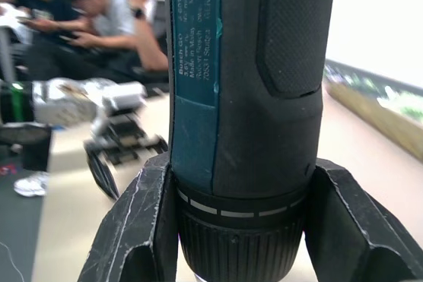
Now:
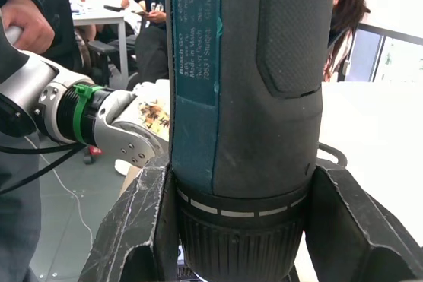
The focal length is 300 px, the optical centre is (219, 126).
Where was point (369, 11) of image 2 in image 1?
hidden
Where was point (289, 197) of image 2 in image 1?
on the gripper
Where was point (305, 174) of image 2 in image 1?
on the gripper
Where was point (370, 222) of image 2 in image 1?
on the gripper
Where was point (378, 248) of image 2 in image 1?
on the gripper
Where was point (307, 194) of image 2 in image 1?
on the gripper
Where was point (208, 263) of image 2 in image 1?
on the gripper
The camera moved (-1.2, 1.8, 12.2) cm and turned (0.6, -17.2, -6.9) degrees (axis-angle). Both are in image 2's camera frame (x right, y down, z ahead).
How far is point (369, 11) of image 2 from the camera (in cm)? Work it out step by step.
Match in image 1: hidden, so can't triangulate
Estimated depth ≈ 115.7 cm
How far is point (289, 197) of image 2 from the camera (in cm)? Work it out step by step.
Match in image 1: it moves with the camera, so can't triangulate
Estimated depth ≈ 7.3 cm
